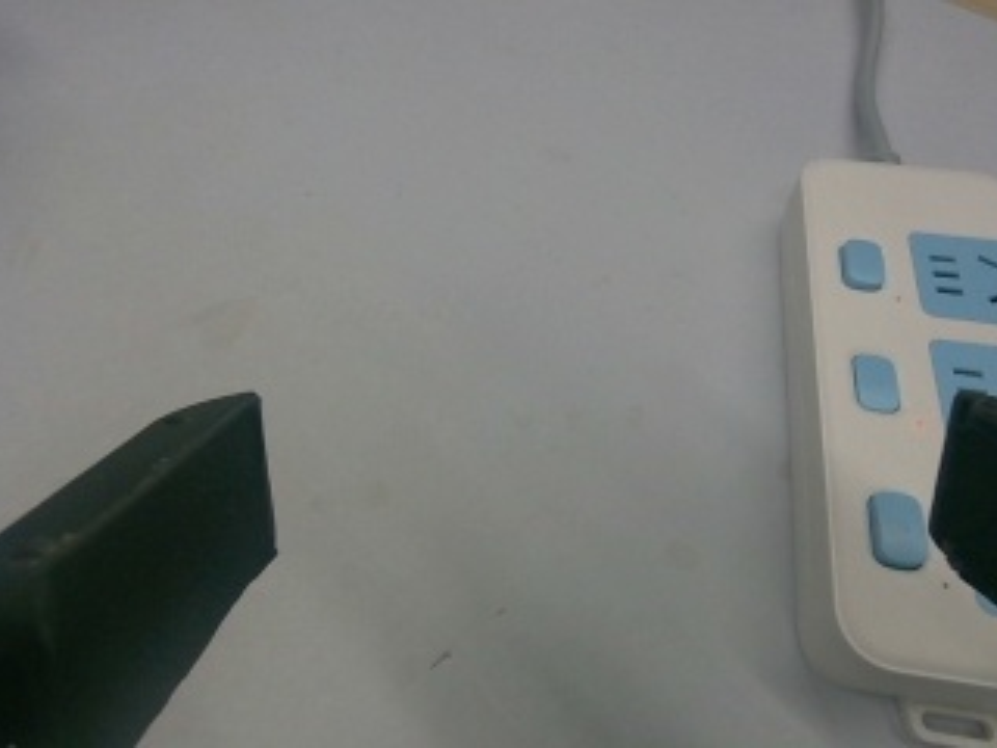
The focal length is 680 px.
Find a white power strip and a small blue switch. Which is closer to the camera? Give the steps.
White power strip: at (920, 319), depth: about 19.4 cm
Small blue switch: at (898, 537), depth: about 15.8 cm
Comparison: 15.8 < 19.4
Closer to the camera: small blue switch
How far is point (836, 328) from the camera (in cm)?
19.4
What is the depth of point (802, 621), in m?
0.170
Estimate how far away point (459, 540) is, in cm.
19.0
